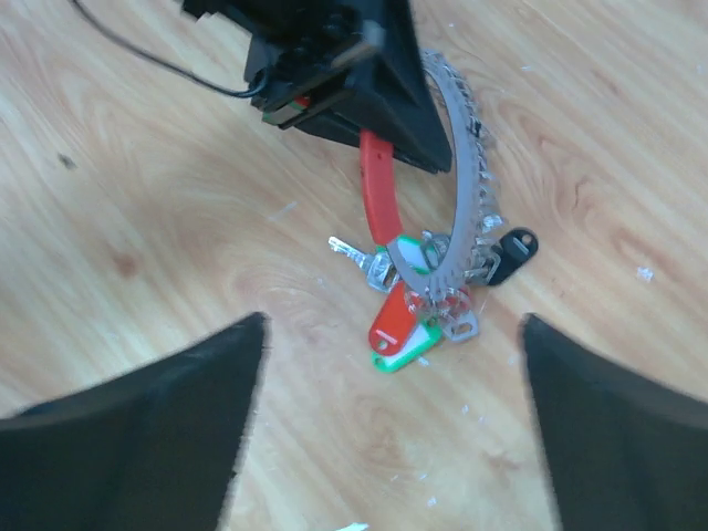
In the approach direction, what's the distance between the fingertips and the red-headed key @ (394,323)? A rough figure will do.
About 6 centimeters.
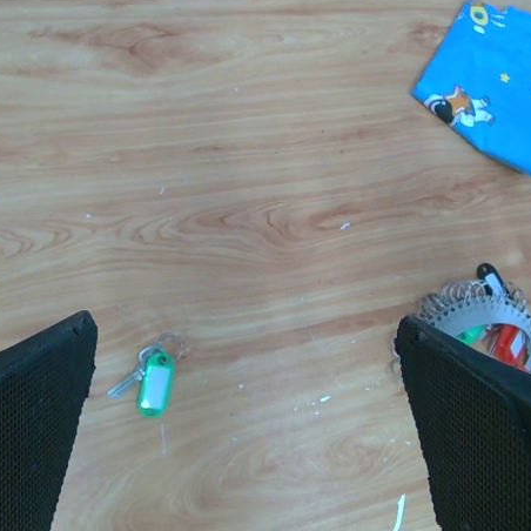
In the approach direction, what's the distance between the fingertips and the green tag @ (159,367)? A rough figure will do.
About 10 centimeters.
